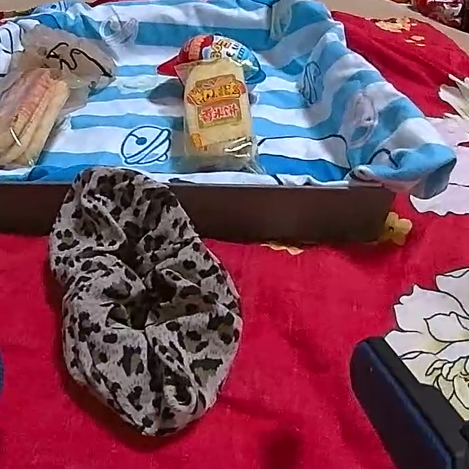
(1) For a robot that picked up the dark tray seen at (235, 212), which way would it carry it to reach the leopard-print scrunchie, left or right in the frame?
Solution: Left.
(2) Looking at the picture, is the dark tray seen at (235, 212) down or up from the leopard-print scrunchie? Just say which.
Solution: Up.
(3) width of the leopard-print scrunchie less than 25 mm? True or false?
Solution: False.
